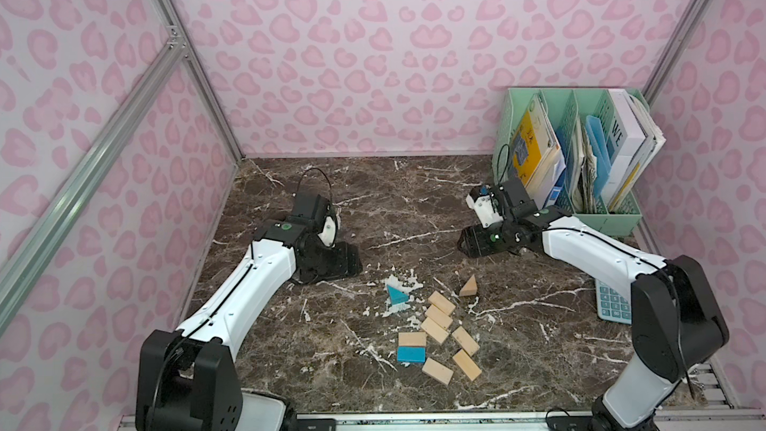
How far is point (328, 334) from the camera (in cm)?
88.6
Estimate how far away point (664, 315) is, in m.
0.465
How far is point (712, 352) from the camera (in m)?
0.484
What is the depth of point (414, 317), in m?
0.908
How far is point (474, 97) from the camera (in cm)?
112.1
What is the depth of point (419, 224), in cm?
107.4
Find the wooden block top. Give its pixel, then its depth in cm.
(437, 299), 92.2 cm
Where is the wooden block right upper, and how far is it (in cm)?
(460, 334), 87.3 cm
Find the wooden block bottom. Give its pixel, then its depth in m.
(435, 369), 0.828 m
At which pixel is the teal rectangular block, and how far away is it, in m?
(403, 354), 0.844 m
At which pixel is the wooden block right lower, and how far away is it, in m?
(471, 370), 0.824 m
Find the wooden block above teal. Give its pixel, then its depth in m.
(406, 340), 0.864 m
